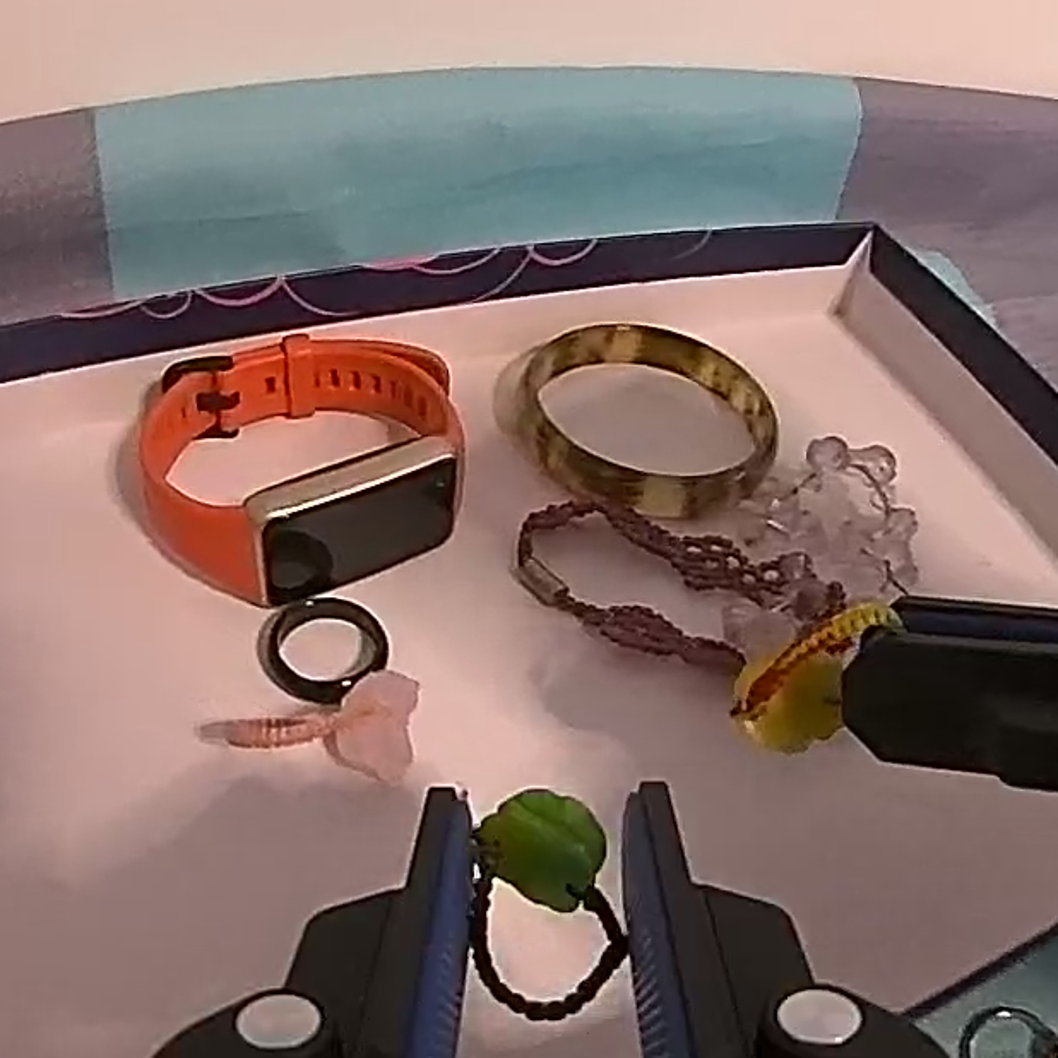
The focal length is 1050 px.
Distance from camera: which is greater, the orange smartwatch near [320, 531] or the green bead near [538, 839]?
The orange smartwatch.

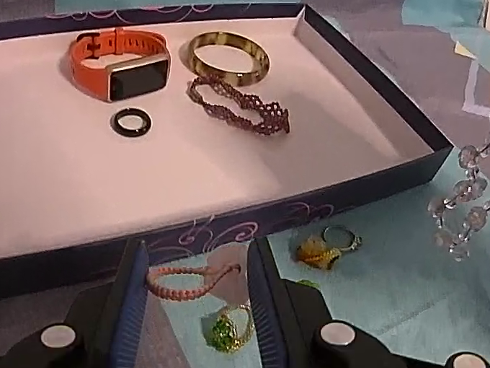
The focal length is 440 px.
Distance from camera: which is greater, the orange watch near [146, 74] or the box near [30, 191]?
The orange watch.

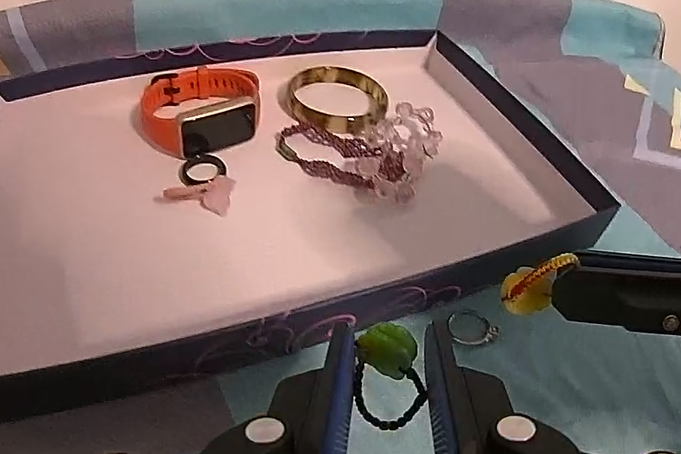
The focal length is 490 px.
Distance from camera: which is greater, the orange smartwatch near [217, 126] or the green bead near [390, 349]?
The orange smartwatch.

